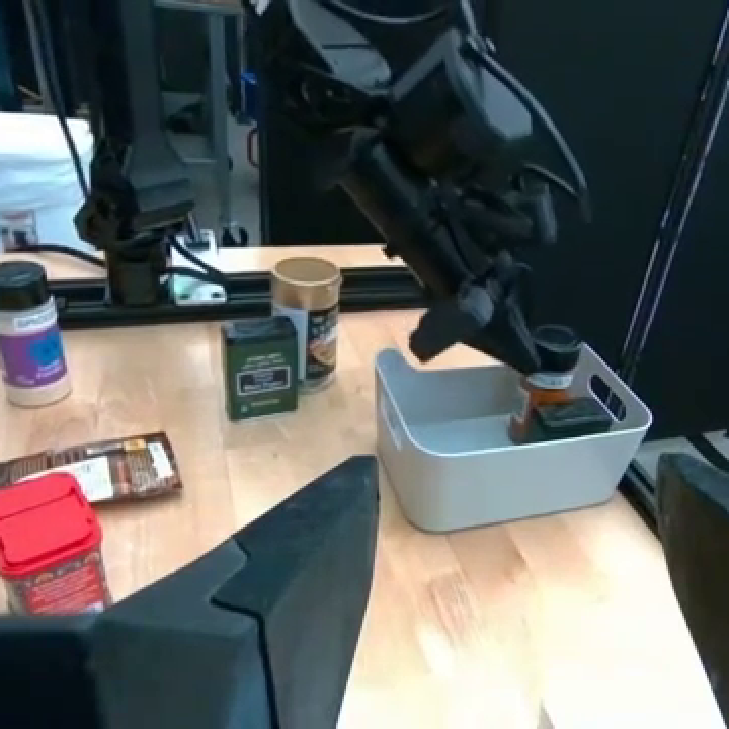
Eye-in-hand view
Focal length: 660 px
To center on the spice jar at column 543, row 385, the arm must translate right.
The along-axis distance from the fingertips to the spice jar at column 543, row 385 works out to 14.8 inches.
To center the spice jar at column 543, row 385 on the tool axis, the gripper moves 2.2 inches right and 5.4 inches down.
